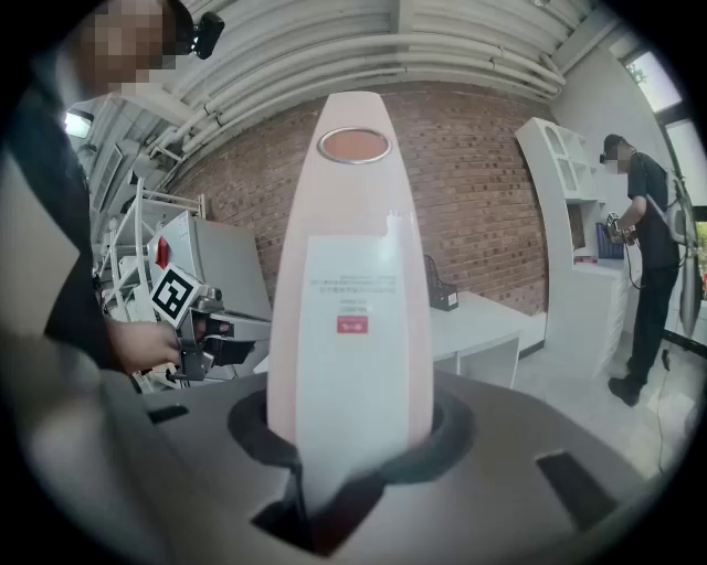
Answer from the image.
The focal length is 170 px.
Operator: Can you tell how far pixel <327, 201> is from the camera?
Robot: around 9.0 cm
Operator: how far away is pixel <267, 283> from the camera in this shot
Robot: around 119.1 cm
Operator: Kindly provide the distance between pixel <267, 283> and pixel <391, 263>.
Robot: around 129.8 cm
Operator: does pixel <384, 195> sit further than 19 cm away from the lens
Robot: no
